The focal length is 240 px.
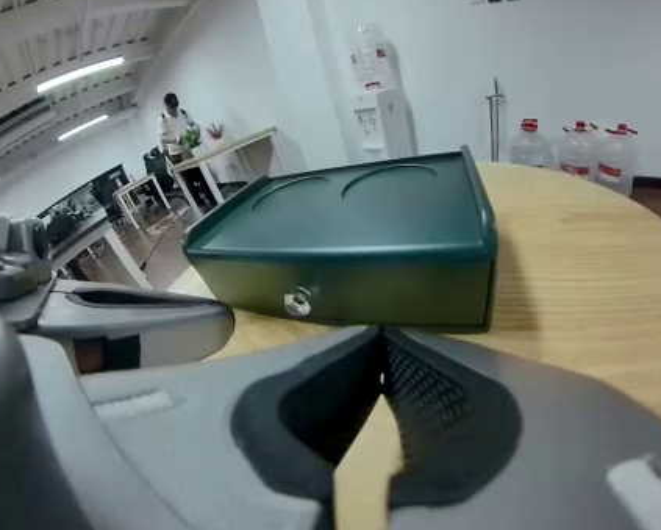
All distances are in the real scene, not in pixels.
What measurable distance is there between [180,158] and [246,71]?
3.960 feet

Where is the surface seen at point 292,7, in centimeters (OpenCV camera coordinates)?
(-38.7, -180.2, 113.0)

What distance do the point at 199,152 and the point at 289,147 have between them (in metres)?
0.915

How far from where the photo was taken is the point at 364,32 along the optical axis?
1016mm

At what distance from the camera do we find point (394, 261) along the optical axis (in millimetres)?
112

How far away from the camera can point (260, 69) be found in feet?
6.046

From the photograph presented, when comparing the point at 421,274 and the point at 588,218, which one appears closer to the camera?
the point at 421,274

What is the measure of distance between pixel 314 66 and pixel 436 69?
893 millimetres

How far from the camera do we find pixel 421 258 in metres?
0.106

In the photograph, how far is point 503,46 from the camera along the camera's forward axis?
0.776 m

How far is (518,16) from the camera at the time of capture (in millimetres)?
604

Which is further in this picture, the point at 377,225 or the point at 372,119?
the point at 372,119

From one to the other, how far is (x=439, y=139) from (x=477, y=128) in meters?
0.289

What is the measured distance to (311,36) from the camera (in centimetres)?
123.5

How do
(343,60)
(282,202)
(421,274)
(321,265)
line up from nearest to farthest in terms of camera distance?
(421,274) → (321,265) → (282,202) → (343,60)

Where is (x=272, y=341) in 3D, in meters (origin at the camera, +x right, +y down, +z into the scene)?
(-0.045, 0.059, 0.187)

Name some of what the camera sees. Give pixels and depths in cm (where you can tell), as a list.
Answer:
- water dispenser (375, 102)
- box (344, 233): 13.6 cm

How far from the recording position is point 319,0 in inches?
43.92
